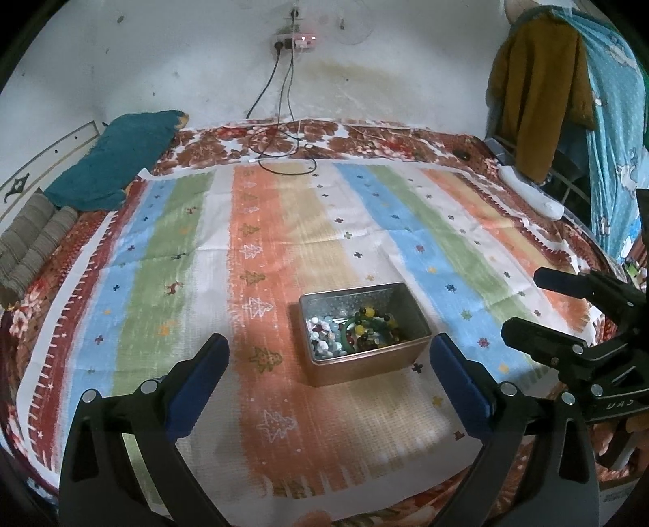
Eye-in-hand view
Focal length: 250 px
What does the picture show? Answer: A rectangular metal tin of small colourful objects sits on a striped, star-patterned cloth on a bed, with black gripper arms in front, pillows on the left and clothes hanging on the right.
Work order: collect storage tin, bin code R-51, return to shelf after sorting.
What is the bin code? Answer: The bin code is R-51.
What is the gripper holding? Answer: Nothing, it's empty
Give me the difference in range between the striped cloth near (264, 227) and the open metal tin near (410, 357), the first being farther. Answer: 20.6 cm
